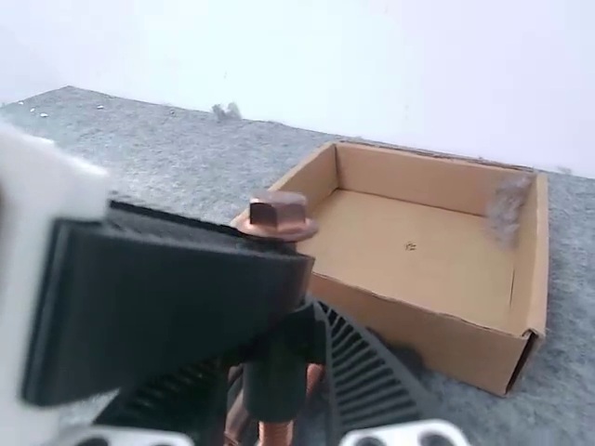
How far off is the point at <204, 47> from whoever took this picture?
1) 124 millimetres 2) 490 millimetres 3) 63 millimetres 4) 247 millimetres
2)
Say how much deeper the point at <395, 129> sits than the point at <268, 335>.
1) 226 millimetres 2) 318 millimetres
2)
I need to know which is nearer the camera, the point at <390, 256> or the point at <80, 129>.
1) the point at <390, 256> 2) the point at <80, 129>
1)
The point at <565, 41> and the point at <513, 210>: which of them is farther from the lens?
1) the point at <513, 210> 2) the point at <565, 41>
2)
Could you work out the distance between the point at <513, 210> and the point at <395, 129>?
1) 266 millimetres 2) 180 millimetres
2)
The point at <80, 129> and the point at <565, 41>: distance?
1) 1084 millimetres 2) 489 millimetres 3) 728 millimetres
2)
